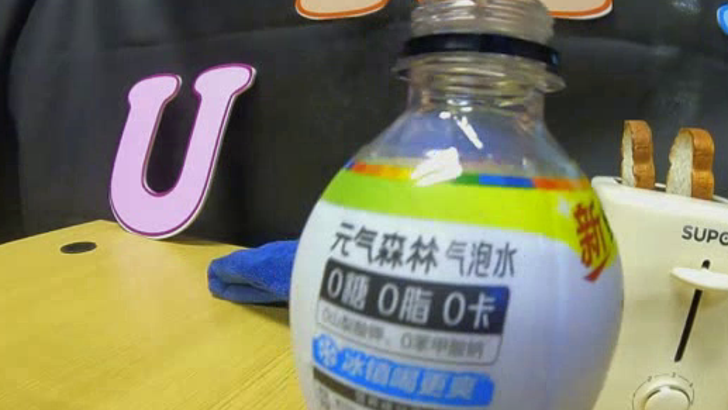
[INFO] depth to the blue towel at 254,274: 45 cm
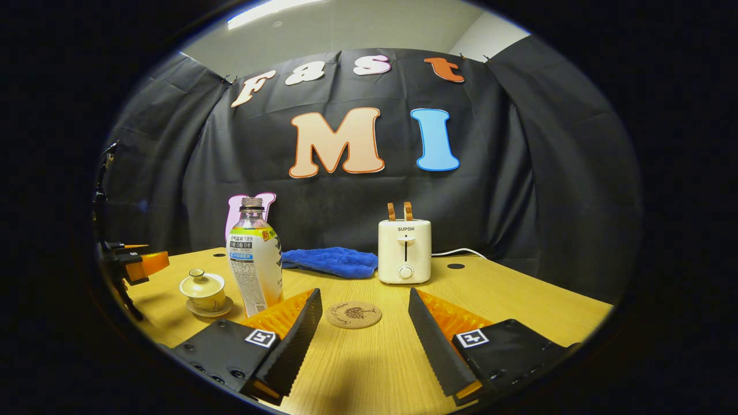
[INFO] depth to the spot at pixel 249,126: 76 cm
